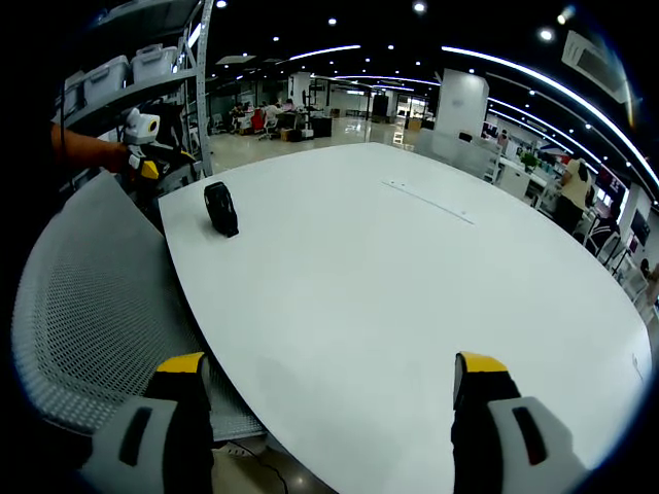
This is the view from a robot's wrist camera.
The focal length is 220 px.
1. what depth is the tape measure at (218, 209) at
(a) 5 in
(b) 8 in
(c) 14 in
(c) 14 in
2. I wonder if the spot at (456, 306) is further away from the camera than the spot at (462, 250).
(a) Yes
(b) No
(b) No
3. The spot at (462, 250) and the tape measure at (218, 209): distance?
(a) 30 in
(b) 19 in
(b) 19 in
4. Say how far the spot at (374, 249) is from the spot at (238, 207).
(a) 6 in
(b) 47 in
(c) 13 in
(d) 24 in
(c) 13 in
